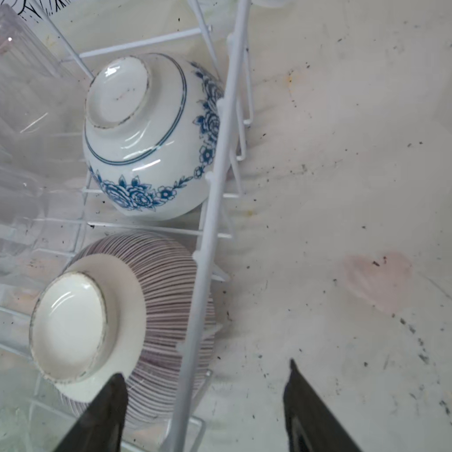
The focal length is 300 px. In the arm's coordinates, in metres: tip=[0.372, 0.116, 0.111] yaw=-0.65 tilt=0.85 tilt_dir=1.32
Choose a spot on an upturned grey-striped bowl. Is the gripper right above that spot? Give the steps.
Upturned grey-striped bowl: pixel (110, 320)
Where the gripper would land: (201, 390)
Gap right in the image ≈ -0.055 m
Gap up in the image ≈ 0.020 m
Image right, in the arm's axes = (cos(yaw), sin(yaw)) = (cos(-0.65), sin(-0.65)) = (0.796, -0.605)
Image up, in the arm's axes = (-sin(yaw), cos(yaw)) = (0.605, 0.796)
Move = gap right · image right + gap up · image up = -0.055 · (0.796, -0.605) + 0.020 · (0.605, 0.796) = (-0.032, 0.049) m
Goal = tip + move = (0.372, 0.116) + (-0.032, 0.049) = (0.340, 0.165) m
Distance to move = √((-0.032)² + 0.049²) = 0.059 m
Lined up (within 0.02 m)? 0.059 ≥ 0.02, so no
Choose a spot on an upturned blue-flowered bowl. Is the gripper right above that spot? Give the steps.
Upturned blue-flowered bowl: pixel (156, 137)
Where the gripper would land: (201, 390)
Gap right in the image ≈ -0.041 m
Gap up in the image ≈ 0.111 m
Image right, in the arm's axes = (cos(yaw), sin(yaw)) = (cos(-0.65), sin(-0.65)) = (0.796, -0.605)
Image up, in the arm's axes = (-sin(yaw), cos(yaw)) = (0.605, 0.796)
Move = gap right · image right + gap up · image up = -0.041 · (0.796, -0.605) + 0.111 · (0.605, 0.796) = (0.035, 0.113) m
Goal = tip + move = (0.372, 0.116) + (0.035, 0.113) = (0.407, 0.229) m
Distance to move = √(0.035² + 0.113²) = 0.118 m
Lined up (within 0.02 m)? 0.118 ≥ 0.02, so no
